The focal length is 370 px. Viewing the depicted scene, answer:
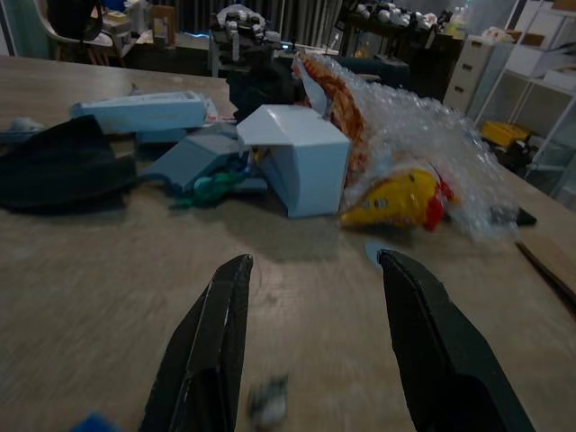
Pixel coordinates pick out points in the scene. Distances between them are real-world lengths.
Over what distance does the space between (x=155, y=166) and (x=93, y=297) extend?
14.5 centimetres

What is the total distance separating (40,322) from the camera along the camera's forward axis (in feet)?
0.598

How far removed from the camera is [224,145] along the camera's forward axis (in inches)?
13.45

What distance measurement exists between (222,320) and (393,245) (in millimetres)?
226

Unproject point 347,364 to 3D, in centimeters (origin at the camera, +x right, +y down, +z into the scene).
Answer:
(3.0, 7.7, 18.8)

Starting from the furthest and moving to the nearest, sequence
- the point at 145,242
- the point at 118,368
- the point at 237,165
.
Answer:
the point at 237,165 → the point at 145,242 → the point at 118,368

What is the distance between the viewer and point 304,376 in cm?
17.8

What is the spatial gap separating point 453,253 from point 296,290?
0.445 feet

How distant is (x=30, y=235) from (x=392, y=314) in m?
0.239

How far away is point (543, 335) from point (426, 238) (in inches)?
3.97

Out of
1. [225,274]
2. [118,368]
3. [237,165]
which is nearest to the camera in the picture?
[225,274]

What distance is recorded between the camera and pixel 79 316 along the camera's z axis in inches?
7.43

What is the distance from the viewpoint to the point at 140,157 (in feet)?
1.180

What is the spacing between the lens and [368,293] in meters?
0.234

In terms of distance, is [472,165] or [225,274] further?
[472,165]

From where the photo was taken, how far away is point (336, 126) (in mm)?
318

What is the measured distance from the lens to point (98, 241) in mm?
240

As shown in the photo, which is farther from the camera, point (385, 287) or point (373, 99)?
point (373, 99)

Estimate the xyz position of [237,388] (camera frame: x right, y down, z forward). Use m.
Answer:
(-0.012, 0.040, 0.083)

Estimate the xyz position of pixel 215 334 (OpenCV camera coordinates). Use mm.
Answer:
(-15, 25, 74)

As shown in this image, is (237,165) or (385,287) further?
(237,165)

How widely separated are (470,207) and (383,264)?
0.229 meters

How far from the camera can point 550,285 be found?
271 millimetres
